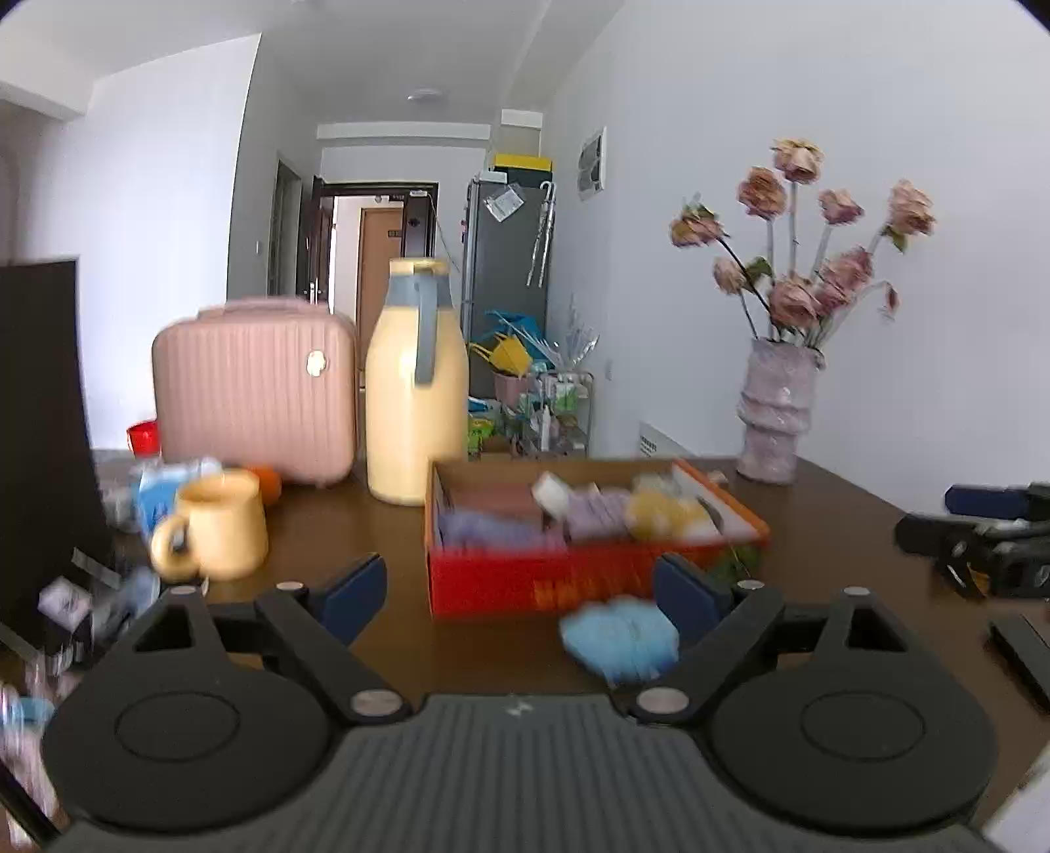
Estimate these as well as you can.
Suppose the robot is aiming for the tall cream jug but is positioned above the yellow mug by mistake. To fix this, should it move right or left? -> Right
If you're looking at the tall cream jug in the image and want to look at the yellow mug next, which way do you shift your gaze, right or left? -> Left
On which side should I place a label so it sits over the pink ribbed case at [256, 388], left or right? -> Left
